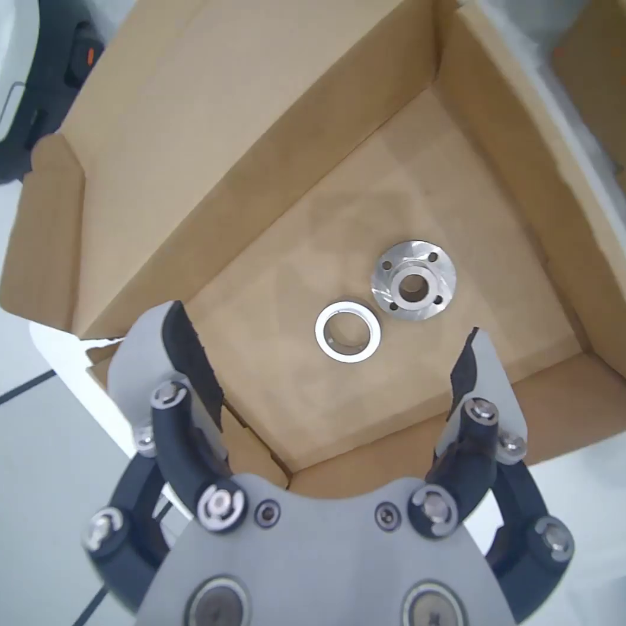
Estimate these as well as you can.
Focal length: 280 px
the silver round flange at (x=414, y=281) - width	5.5 centimetres.
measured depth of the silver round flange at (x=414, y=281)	19.4 centimetres.
